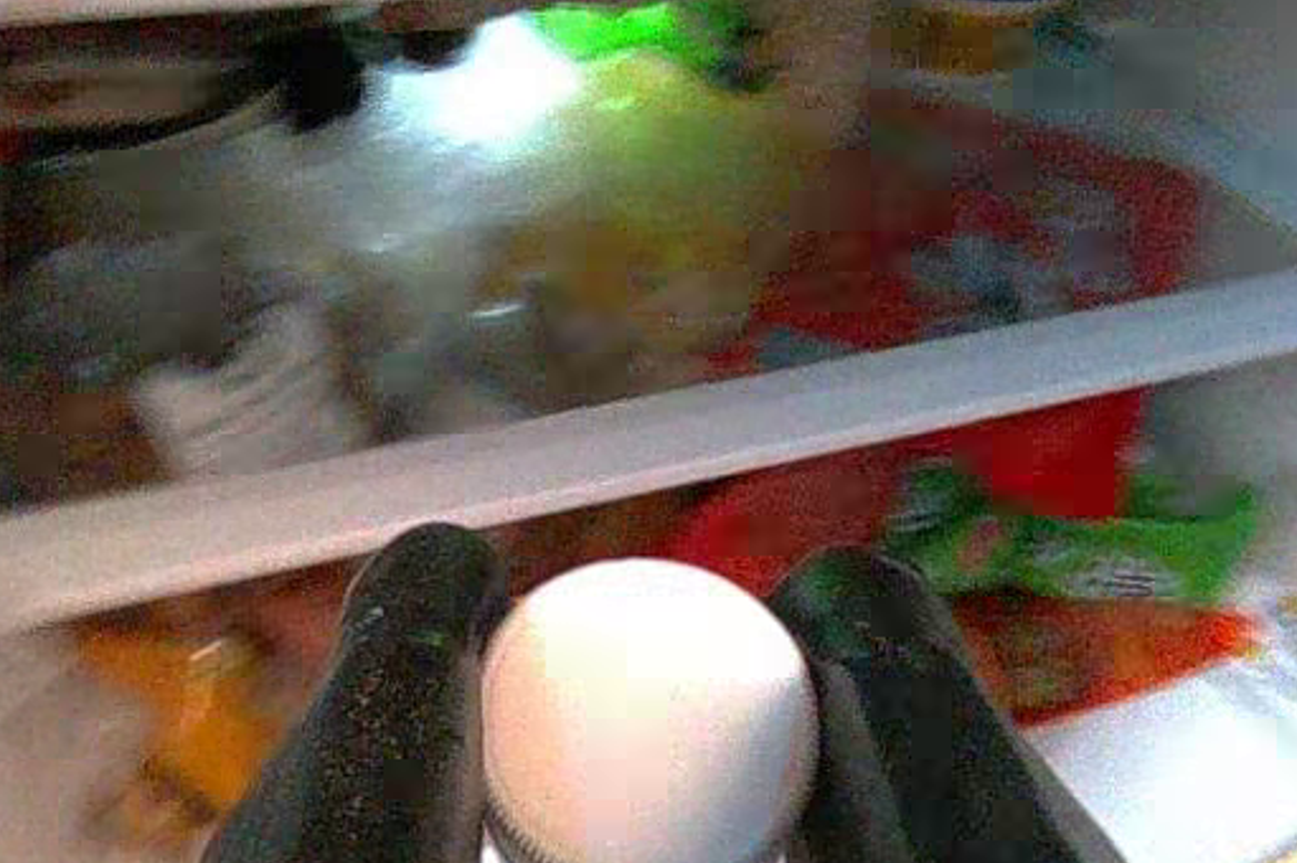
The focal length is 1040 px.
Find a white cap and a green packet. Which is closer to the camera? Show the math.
White cap: at (651, 706), depth ≈ 8.1 cm
Green packet: at (1173, 554), depth ≈ 45.3 cm
Depths: 8.1 < 45.3
Answer: white cap
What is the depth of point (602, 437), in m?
0.328
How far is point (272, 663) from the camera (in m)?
0.454
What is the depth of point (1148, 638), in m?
0.513
